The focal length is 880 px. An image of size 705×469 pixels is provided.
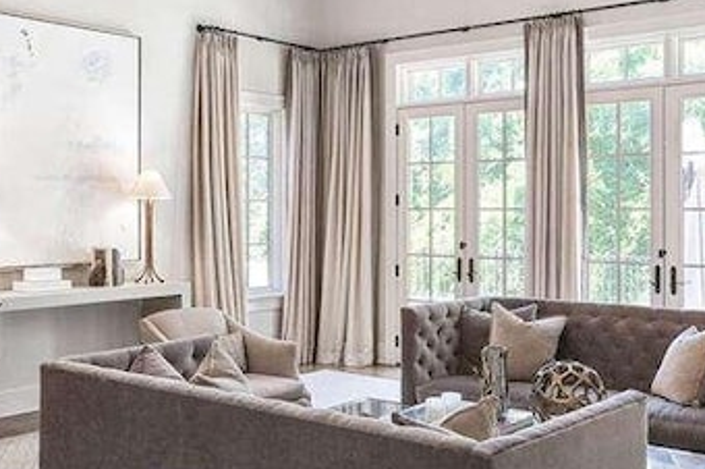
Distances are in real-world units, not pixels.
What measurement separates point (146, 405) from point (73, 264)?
12.5 feet

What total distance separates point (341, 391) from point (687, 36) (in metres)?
3.68

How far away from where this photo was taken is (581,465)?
2317mm

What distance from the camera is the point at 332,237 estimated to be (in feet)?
26.4

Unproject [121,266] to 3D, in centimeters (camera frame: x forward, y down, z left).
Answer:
(657, 24, 169)

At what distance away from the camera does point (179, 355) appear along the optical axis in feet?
14.0

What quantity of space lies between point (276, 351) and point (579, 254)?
259cm

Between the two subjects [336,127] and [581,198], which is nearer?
[581,198]

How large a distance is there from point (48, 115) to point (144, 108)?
85 centimetres

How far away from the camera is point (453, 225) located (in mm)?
7613

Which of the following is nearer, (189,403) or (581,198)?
(189,403)

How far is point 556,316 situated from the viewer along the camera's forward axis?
5328 millimetres

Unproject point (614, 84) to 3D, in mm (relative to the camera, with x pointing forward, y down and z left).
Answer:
(6546, -1133, -1980)

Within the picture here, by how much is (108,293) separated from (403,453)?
4.35 metres

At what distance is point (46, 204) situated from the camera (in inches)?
247

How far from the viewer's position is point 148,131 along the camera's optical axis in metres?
6.98

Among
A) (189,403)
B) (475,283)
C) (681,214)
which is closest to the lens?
(189,403)

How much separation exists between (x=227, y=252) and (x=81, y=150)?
58.1 inches

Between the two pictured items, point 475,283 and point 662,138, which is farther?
point 475,283

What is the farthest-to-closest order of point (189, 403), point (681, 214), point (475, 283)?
point (475, 283), point (681, 214), point (189, 403)

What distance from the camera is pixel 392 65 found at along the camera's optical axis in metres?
7.90

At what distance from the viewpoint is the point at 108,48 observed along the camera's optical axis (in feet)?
21.8

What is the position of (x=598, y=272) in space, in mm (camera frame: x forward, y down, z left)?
(6676, 295, -1890)
